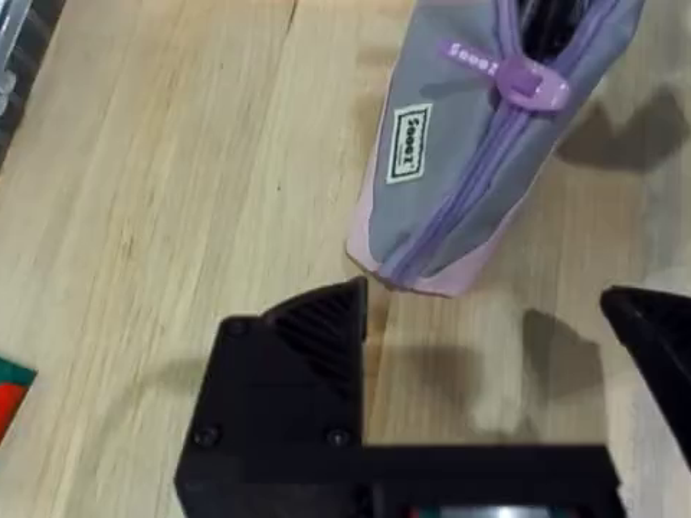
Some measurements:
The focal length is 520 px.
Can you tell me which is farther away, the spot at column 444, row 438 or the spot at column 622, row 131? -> the spot at column 622, row 131
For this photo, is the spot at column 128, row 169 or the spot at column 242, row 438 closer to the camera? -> the spot at column 242, row 438
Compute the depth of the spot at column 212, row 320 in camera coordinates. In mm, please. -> 285 mm
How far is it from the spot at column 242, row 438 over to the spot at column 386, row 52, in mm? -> 269 mm
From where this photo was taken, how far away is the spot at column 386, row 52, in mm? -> 326 mm
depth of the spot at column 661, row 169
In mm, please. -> 308 mm
